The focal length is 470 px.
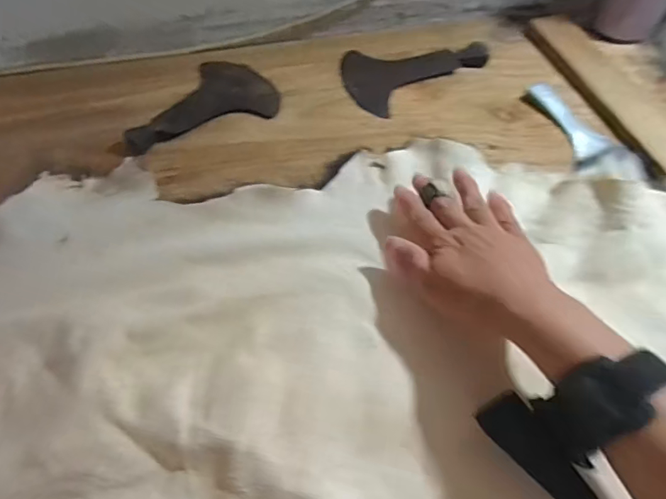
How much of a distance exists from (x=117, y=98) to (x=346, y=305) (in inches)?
14.10

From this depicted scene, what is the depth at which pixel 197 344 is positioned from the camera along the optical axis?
0.330 m

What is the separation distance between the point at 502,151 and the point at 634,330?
20.2 centimetres

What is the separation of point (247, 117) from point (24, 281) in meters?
0.272

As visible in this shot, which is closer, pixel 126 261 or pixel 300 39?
pixel 126 261

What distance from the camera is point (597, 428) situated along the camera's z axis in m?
0.260

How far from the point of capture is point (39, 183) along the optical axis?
1.295 feet

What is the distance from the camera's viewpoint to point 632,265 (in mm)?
383

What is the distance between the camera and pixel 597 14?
58.3 cm

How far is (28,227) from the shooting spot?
365 millimetres

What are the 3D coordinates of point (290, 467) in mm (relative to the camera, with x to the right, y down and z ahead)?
(-28, 135, 286)

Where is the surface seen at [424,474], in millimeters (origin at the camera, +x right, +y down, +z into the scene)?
(55, 141, 304)

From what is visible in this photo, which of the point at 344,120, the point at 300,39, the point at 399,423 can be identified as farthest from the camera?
the point at 300,39

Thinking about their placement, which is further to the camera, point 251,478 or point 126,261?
point 126,261

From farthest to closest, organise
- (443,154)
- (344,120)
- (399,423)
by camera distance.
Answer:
(344,120), (443,154), (399,423)

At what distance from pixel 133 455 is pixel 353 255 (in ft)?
0.727

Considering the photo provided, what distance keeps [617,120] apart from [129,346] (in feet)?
1.616

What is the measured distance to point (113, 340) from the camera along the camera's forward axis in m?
0.317

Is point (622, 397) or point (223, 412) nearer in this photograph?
point (622, 397)

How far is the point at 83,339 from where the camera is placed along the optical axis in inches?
12.32

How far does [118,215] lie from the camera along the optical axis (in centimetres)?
38.8

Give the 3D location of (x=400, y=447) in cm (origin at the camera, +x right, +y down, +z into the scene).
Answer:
(4.1, 12.8, 30.9)

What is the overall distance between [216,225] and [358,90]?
0.761ft
